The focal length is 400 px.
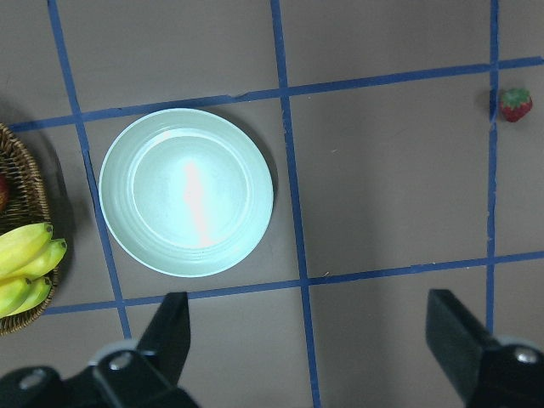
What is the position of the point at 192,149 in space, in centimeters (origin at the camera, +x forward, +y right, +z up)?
(45.9, -9.9, 6.2)

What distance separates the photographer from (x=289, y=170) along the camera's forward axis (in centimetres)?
47.3

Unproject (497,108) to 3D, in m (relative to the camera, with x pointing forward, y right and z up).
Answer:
(0.458, 0.253, 0.109)

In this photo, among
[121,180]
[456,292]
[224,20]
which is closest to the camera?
[224,20]

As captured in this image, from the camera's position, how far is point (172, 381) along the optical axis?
11.8 cm

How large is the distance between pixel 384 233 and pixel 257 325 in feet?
0.671

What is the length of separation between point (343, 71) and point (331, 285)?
0.261m

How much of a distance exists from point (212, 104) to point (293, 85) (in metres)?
0.094

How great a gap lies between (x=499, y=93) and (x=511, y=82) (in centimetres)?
1.7

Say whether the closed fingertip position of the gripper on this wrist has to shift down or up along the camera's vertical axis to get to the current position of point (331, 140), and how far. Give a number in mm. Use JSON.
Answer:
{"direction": "up", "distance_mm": 111}

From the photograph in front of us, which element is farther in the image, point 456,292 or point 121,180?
point 456,292

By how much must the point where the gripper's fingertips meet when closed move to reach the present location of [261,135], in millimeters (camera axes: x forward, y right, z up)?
(303, -31, 117)

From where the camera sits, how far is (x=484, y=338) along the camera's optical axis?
10.9 cm

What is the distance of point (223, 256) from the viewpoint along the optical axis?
1.580ft

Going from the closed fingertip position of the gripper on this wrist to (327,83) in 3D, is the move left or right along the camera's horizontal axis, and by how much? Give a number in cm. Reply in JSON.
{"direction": "right", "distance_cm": 4.4}

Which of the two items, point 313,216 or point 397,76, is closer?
point 397,76

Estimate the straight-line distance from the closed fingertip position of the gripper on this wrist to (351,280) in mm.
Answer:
364

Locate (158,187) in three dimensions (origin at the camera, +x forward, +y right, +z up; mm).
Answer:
(469, -142, 18)

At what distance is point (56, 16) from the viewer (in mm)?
428

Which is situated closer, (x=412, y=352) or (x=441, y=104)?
(x=441, y=104)

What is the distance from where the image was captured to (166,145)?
1.498 ft

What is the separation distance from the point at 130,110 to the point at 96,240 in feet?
0.546

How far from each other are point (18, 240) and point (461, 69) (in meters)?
0.505

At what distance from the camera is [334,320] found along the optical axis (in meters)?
0.523

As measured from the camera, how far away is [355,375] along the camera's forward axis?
544 millimetres

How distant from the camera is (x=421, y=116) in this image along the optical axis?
18.07 inches

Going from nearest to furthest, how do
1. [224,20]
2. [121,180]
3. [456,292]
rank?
[224,20] < [121,180] < [456,292]
